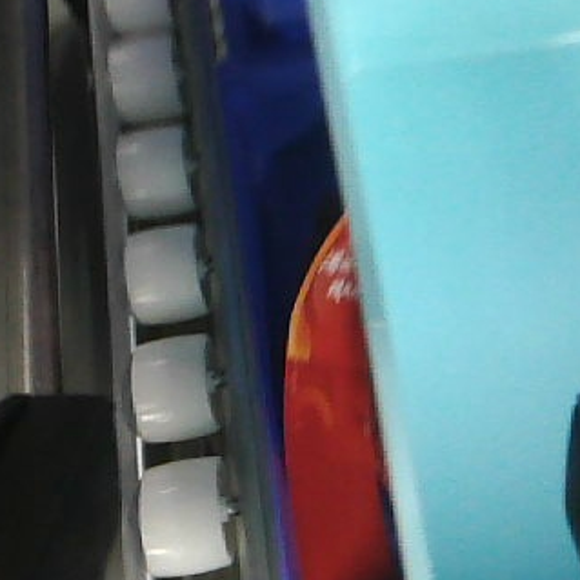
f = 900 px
Prompt: Find the white roller track. Give the pixel, then the depth in inches.
Response: 162,290, 11.5 inches

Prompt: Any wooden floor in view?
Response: Nope.

